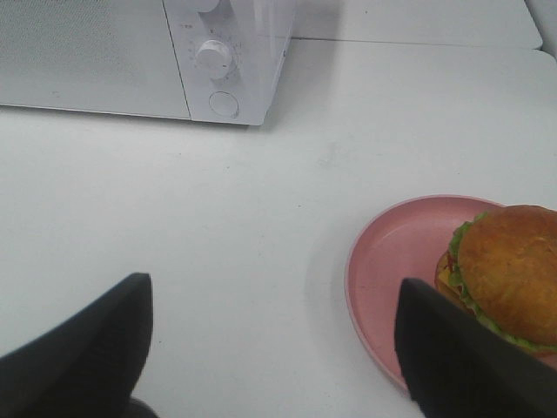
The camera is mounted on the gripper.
In terms of distance to the camera, which is greater: point (439, 43) or the burger located at (510, 270)?
[A] the burger located at (510, 270)
[B] point (439, 43)
[B]
Find the distance between point (100, 234) and the camera.
[A] 44.0cm
[B] 25.6cm
[A]
What distance is point (33, 243) from the camera at?
[A] 43.9cm
[B] 29.2cm
[C] 19.5cm
[A]
Given point (172, 26) and point (113, 138), return the one closer to the camera.
[A] point (172, 26)
[B] point (113, 138)
[A]
Can you tell how far point (73, 177) is from the camera?
[A] 123.2cm
[B] 193.6cm
[C] 49.8cm
[D] 78.3cm
[C]
What depth does the camera see point (132, 130) at?
[A] 54.9cm
[B] 37.2cm
[A]
